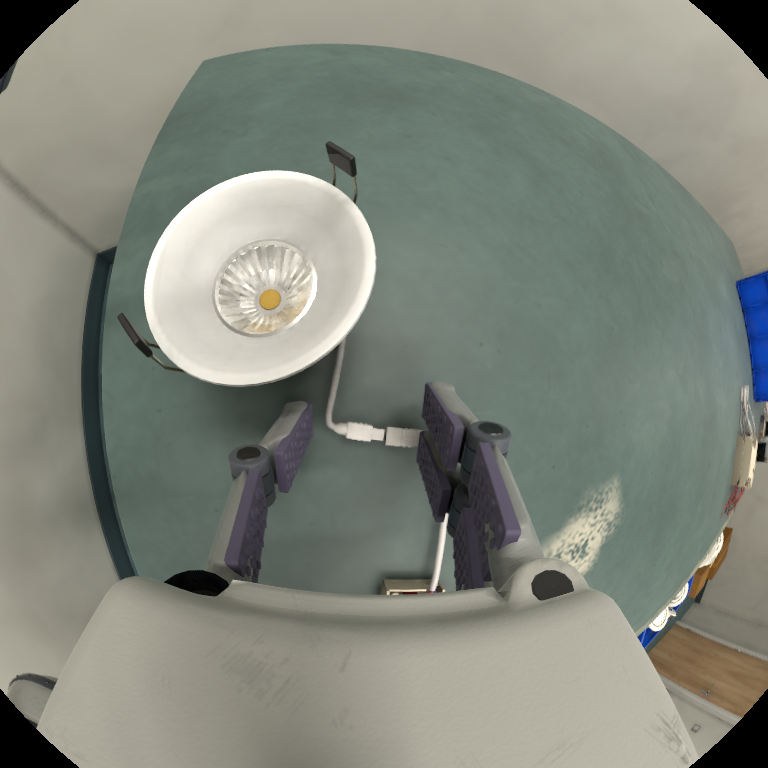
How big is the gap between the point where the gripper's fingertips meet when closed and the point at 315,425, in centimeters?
4.5

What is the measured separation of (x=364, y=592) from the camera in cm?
15.6

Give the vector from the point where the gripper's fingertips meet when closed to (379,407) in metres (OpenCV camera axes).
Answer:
(0.005, -0.011, 0.041)

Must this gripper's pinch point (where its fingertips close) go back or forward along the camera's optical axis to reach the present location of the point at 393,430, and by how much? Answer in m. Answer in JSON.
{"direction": "forward", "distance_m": 0.033}

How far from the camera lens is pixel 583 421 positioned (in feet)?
0.65

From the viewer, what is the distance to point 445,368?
0.586 ft

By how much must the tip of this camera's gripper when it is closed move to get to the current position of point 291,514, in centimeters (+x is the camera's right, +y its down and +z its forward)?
(-4.6, 5.1, 2.6)

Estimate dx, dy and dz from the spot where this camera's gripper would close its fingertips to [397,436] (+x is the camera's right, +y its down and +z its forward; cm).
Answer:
(1.5, 0.5, 3.3)

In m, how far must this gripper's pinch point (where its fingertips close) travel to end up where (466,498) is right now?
0.05

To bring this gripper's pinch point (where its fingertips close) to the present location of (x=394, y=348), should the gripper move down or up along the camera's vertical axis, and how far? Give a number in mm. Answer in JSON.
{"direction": "up", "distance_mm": 45}

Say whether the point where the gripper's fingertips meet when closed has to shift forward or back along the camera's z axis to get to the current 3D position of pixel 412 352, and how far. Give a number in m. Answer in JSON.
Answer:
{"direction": "forward", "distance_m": 0.048}

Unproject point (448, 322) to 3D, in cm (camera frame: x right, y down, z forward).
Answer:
(4.1, -3.9, 18.2)

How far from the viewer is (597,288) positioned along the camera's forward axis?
8.52 inches

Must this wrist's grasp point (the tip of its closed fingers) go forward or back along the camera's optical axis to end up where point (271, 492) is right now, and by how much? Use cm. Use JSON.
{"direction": "back", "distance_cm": 3.4}

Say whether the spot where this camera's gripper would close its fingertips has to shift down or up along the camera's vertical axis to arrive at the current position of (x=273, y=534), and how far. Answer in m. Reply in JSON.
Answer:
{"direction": "down", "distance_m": 0.065}

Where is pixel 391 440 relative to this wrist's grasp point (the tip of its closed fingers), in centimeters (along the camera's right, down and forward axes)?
(1.2, 0.7, 3.2)

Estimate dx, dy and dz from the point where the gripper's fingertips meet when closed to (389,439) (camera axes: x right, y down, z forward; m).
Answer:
(0.011, 0.006, 0.032)

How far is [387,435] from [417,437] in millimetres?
17
